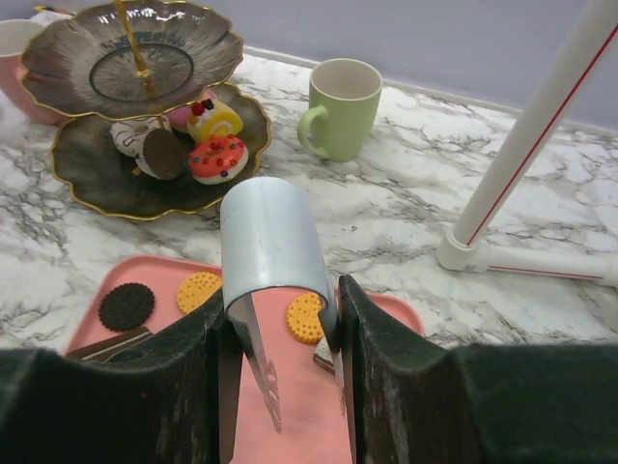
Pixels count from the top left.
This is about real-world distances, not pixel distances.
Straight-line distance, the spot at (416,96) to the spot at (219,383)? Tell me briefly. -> Around 577 millimeters.
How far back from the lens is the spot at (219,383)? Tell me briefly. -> Roughly 94 millimeters from the viewpoint.
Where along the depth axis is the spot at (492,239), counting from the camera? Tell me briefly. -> Somewhere near 429 millimeters.
